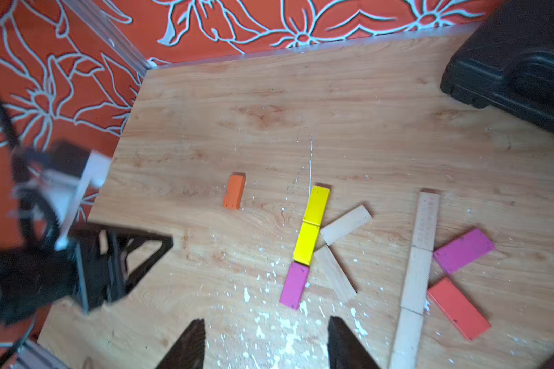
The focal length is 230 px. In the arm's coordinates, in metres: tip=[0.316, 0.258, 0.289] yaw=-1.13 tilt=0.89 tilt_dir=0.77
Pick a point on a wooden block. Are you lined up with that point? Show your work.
Wooden block: pixel (325, 261)
Spot straight below the gripper: (339, 306)
Offset right in the image ≈ -0.012 m
Offset up in the image ≈ 0.059 m
Image right, in the arm's axes = (cos(yaw), sin(yaw)) = (cos(-1.13), sin(-1.13)) = (0.427, -0.904)
Image up, in the arm's axes = (-sin(yaw), cos(yaw)) = (0.904, 0.427)
Move = offset right × image right + offset up × image up = -0.012 × (0.427, -0.904) + 0.059 × (0.904, 0.427) = (0.048, 0.036) m
New position = tip + move = (0.316, 0.258) + (0.048, 0.036) = (0.364, 0.294) m
Length of the move = √(0.048² + 0.036²) = 0.060 m
Lined up (within 0.02 m)? 0.060 ≥ 0.02, so no
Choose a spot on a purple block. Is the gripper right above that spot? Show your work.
Purple block: pixel (471, 245)
Spot straight below the gripper: (339, 306)
Offset right in the image ≈ 0.169 m
Offset up in the image ≈ 0.071 m
Image right, in the arm's axes = (cos(yaw), sin(yaw)) = (cos(-1.13), sin(-1.13)) = (0.427, -0.904)
Image up, in the arm's axes = (-sin(yaw), cos(yaw)) = (0.904, 0.427)
Move = offset right × image right + offset up × image up = 0.169 × (0.427, -0.904) + 0.071 × (0.904, 0.427) = (0.136, -0.122) m
New position = tip + move = (0.316, 0.258) + (0.136, -0.122) = (0.452, 0.136) m
Length of the move = √(0.136² + (-0.122)²) = 0.183 m
Lined up (within 0.02 m)? 0.183 ≥ 0.02, so no
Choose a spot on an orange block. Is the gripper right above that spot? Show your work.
Orange block: pixel (460, 311)
Spot straight below the gripper: (339, 306)
Offset right in the image ≈ 0.141 m
Offset up in the image ≈ 0.000 m
Image right, in the arm's axes = (cos(yaw), sin(yaw)) = (cos(-1.13), sin(-1.13)) = (0.427, -0.904)
Image up, in the arm's axes = (-sin(yaw), cos(yaw)) = (0.904, 0.427)
Move = offset right × image right + offset up × image up = 0.141 × (0.427, -0.904) + 0.000 × (0.904, 0.427) = (0.060, -0.127) m
New position = tip + move = (0.316, 0.258) + (0.060, -0.127) = (0.376, 0.131) m
Length of the move = √(0.060² + (-0.127)²) = 0.140 m
Lined up (within 0.02 m)? 0.140 ≥ 0.02, so no
